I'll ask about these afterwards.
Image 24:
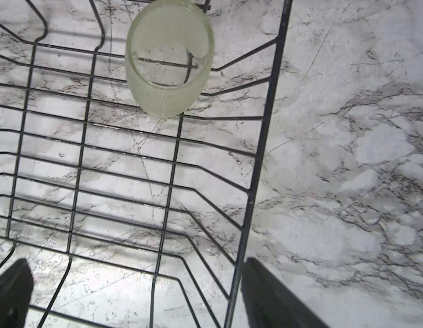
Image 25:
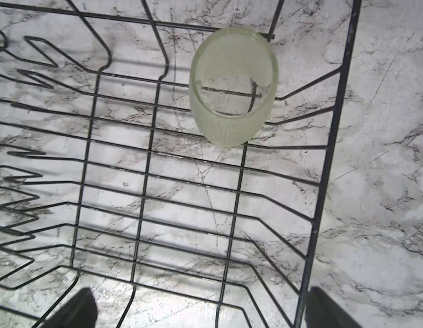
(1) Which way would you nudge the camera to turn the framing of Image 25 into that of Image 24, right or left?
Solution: Right
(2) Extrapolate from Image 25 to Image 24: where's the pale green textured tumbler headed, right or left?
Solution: Left
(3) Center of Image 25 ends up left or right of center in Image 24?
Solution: Left
